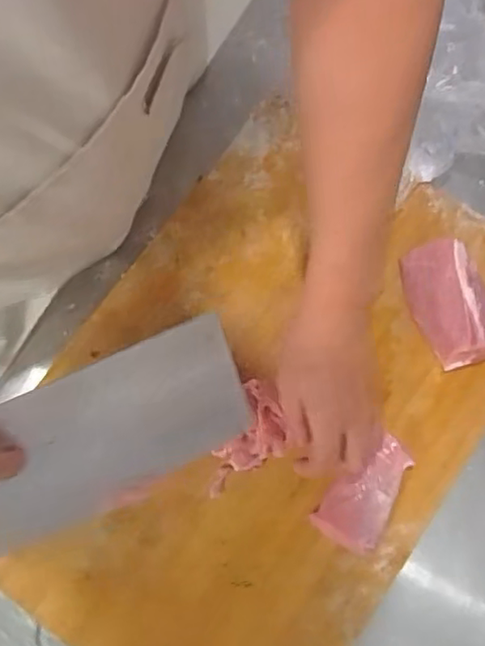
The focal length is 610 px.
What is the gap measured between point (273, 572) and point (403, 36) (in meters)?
0.434

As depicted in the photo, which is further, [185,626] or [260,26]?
[260,26]

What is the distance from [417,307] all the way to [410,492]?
0.179 meters

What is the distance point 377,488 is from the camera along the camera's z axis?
54.5 centimetres

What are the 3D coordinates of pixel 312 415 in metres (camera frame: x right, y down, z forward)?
(0.054, 0.073, 0.478)

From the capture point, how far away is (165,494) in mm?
555

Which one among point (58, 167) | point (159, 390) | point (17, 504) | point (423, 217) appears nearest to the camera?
point (58, 167)

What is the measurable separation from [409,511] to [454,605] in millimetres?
108

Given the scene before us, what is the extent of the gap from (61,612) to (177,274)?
0.337 m

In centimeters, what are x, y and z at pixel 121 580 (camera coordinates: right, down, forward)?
(-11.1, 23.5, 52.9)

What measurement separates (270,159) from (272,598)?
0.439 metres

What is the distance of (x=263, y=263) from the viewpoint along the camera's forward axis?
0.627 metres

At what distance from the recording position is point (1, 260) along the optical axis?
1.440 ft

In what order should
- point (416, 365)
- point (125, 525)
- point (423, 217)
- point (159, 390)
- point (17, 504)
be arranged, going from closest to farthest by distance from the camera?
point (17, 504) → point (159, 390) → point (125, 525) → point (416, 365) → point (423, 217)

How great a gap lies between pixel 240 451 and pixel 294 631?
165 mm

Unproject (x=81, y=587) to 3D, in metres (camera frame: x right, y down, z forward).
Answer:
(-0.145, 0.238, 0.521)

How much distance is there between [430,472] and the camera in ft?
1.877

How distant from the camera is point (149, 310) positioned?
0.609m

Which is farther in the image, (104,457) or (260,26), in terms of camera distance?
(260,26)

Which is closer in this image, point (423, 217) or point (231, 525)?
point (231, 525)

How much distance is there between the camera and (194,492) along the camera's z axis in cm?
55.7

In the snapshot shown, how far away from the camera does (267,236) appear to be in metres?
0.633

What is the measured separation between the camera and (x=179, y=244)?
62.5cm
